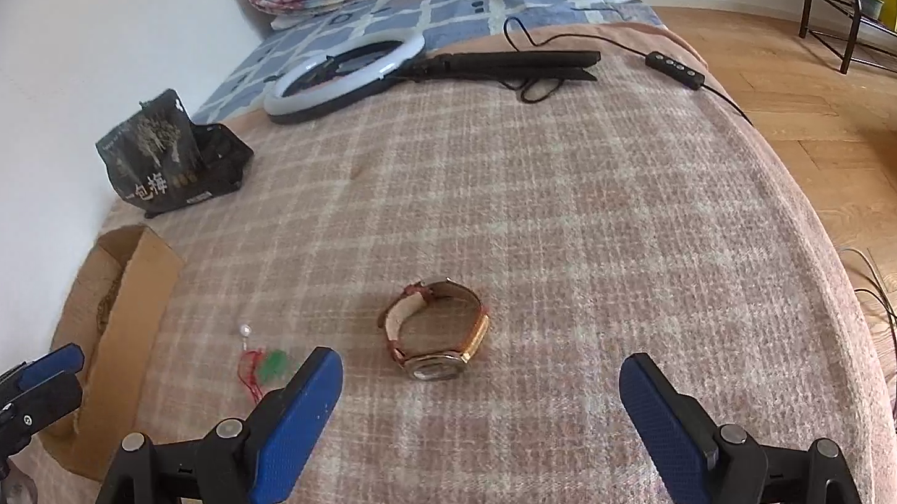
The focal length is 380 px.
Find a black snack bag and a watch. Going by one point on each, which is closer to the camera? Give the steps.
Black snack bag: pixel (166, 163), depth: about 33.9 cm
Watch: pixel (444, 364), depth: about 19.3 cm
Compare the depths: 19.3 < 33.9
Closer: watch
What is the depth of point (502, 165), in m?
0.30
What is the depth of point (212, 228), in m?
0.34
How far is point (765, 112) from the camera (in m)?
0.77
